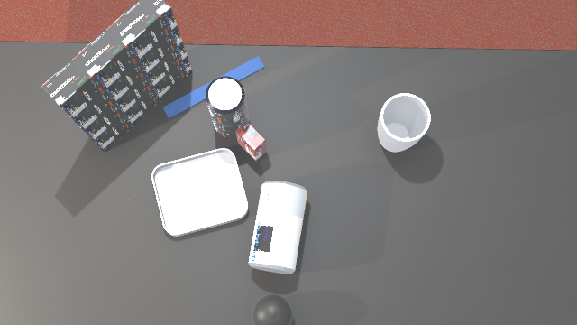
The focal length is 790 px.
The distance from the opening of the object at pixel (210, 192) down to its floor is 1.5 cm.
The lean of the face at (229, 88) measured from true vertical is 90°.
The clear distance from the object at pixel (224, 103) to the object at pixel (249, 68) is 2.3 cm.
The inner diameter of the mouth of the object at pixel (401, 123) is 6.1 cm.
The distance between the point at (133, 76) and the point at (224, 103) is 12.4 cm.
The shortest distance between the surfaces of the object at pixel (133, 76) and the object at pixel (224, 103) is 7.0 cm.
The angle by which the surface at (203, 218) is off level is 0°.
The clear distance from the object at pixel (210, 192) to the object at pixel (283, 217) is 1.8 cm.
